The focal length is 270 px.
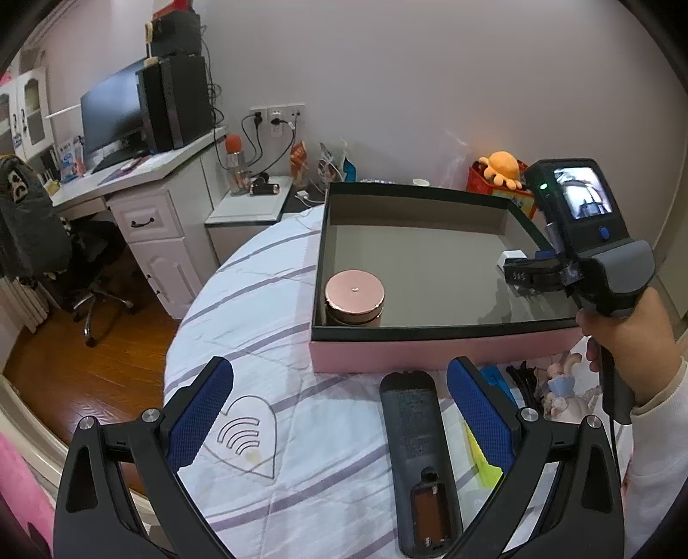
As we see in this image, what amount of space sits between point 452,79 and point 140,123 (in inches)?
53.40

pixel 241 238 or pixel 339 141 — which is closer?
pixel 241 238

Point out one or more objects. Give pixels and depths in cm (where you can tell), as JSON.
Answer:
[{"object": "rose-gold lid", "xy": [354, 296], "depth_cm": 19.0}, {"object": "dark remote control", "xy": [417, 464], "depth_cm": 13.8}, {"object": "charger", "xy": [511, 257]}, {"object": "box", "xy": [438, 339], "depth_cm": 17.3}, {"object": "yellow highlighter", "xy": [483, 460]}]

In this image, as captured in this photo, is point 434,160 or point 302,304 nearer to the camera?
point 302,304

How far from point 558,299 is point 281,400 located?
30.9 cm

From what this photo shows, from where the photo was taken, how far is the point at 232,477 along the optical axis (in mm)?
136

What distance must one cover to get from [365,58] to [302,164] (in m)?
0.54

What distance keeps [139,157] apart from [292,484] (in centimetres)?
116.0

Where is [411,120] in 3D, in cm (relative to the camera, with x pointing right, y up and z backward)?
(31.5, 69.2, -94.7)

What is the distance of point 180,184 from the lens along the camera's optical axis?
714mm

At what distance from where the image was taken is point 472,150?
1.00 meters

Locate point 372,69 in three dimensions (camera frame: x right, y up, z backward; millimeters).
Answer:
(140, 859, -806)

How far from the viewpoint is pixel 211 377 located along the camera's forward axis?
0.291 ft

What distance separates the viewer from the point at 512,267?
192mm

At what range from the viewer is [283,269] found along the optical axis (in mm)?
289

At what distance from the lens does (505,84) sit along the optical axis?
0.75 meters

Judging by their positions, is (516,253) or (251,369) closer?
(251,369)

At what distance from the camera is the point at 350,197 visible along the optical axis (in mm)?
337
